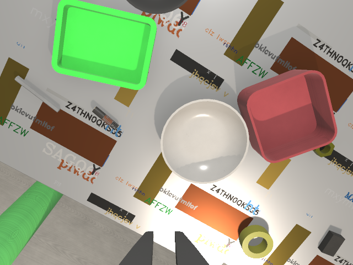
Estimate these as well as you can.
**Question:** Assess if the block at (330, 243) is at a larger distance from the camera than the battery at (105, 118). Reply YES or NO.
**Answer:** YES

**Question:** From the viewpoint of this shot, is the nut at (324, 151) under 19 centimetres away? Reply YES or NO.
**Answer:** NO

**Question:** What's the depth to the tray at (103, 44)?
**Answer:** 37.3 centimetres

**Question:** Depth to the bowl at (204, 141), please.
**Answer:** 41.7 centimetres

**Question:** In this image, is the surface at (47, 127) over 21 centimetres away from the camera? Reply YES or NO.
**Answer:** YES

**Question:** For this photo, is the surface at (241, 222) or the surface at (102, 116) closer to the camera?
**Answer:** the surface at (102, 116)

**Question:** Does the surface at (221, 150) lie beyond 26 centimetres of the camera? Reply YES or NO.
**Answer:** YES

